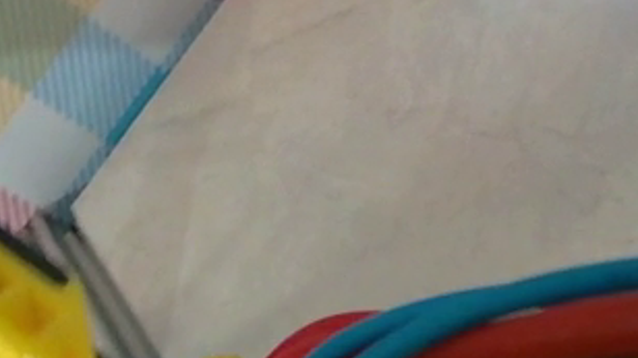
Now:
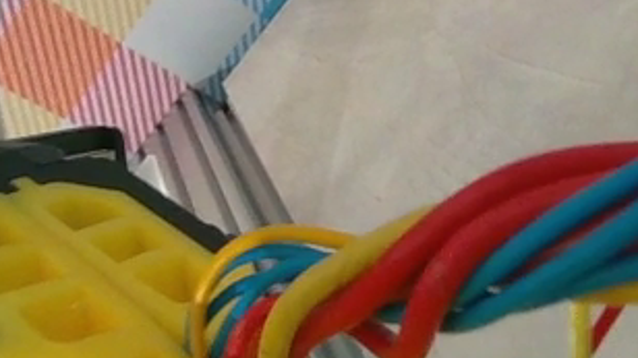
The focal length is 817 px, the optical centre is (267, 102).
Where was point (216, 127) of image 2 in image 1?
[67, 249]
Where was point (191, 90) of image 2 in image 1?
[40, 214]
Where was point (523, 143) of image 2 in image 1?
[342, 245]
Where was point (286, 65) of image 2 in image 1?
[133, 186]
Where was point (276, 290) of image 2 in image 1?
on the gripper
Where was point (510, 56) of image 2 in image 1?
[328, 171]
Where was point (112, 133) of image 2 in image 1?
moved
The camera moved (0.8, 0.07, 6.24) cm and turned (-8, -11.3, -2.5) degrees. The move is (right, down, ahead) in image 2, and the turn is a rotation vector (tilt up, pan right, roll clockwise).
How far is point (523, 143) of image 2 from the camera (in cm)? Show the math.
Match in image 1: (342, 245)
Lens distortion: small
Without the rotation = (342, 245) rotated by (8, 11.3, 2.5) degrees = (503, 139)
Shift in x = 503 - 523 = -20 px
Pixels from centre = 503 - 267 = 236 px
Depth = (focal length · move right - pixels from centre · move ahead) / shift = (817 · 0.8 - 236 · 6.24) / (-20) = (653.6 - 1472.64) / (-20) = -819.04 / (-20) = 41.0 cm
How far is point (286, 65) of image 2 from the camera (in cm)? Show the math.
Match in image 1: (133, 186)
Lens distortion: small
Without the rotation = (133, 186) rotated by (8, 11.3, 2.5) degrees = (295, 69)
Shift in x = 295 - 286 = 9 px, too small to triangulate
Depth ≈ 62.0 cm
